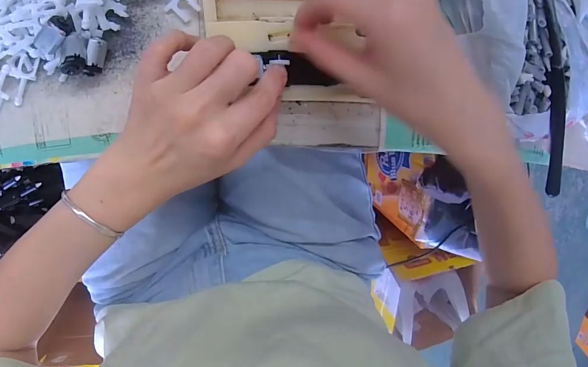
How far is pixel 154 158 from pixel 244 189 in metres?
0.156

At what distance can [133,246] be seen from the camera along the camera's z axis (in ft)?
1.057

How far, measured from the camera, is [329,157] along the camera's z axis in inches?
13.06

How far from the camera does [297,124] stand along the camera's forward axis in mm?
279

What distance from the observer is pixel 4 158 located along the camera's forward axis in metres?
0.221

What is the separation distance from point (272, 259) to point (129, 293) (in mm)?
162

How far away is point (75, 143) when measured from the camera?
23.7 cm

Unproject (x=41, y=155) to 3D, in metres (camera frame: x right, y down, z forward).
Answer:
(-0.190, -0.029, 0.230)

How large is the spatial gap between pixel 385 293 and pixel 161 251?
1.804ft

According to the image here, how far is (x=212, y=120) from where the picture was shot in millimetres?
190

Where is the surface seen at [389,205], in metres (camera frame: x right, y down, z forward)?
(0.228, 0.045, 0.835)

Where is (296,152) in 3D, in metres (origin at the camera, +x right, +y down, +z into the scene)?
(0.003, -0.026, 0.315)

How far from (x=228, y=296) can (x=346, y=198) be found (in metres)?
0.161

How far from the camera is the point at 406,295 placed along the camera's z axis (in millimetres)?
770

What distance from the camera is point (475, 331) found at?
9.95 inches

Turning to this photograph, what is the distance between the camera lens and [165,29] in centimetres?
23.5
